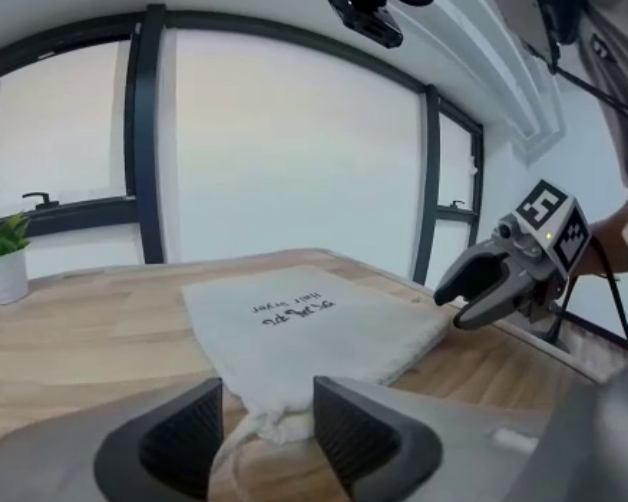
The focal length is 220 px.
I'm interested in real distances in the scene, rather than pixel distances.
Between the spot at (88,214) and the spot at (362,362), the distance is 97.9 centimetres.
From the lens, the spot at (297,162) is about 99.6 centimetres away.
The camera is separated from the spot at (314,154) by 103.2 centimetres.
